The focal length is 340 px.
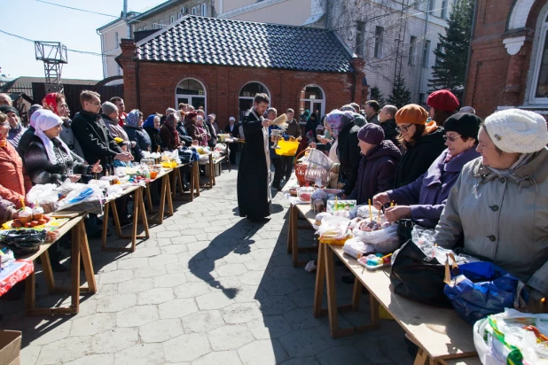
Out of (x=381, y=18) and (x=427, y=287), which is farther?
(x=381, y=18)

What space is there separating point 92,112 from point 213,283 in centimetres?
269

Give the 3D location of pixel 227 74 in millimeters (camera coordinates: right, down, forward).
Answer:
(-1775, -4108, 13094)

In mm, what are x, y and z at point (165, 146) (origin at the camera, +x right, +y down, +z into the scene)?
(-2171, -718, 6863)

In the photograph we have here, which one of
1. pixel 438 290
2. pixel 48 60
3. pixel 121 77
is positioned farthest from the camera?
pixel 48 60

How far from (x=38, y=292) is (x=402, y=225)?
3.44 metres

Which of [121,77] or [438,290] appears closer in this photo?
[438,290]

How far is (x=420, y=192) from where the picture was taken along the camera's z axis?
2.59 meters

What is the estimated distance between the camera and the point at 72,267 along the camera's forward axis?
298 centimetres

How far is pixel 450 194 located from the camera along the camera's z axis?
204cm

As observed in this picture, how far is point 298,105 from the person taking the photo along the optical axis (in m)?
14.1

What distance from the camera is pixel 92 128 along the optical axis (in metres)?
4.38

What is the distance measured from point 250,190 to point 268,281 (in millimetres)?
1939

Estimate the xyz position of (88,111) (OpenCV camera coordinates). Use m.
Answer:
(-2.35, -0.90, 4.35)

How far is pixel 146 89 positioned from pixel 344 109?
8821 mm

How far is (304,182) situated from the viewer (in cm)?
427

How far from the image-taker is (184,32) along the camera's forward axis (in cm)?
1336

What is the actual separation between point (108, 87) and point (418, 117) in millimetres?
15330

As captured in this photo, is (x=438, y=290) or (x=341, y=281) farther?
(x=341, y=281)

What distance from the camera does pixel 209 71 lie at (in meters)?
12.9

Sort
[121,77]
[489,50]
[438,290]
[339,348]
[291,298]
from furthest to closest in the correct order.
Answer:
[121,77] > [489,50] > [291,298] > [339,348] > [438,290]

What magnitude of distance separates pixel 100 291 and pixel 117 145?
2251 millimetres

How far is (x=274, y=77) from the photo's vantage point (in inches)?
536
